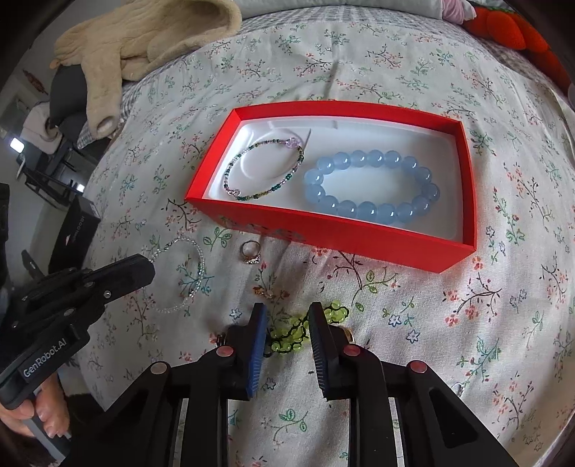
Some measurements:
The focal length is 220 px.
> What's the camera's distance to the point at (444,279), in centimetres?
12.5 centimetres
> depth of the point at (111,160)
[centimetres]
32.3 centimetres
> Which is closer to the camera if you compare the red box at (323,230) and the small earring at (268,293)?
the red box
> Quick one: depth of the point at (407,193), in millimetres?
113 millimetres
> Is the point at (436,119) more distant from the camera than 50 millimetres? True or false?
true
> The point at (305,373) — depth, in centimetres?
13.5 centimetres
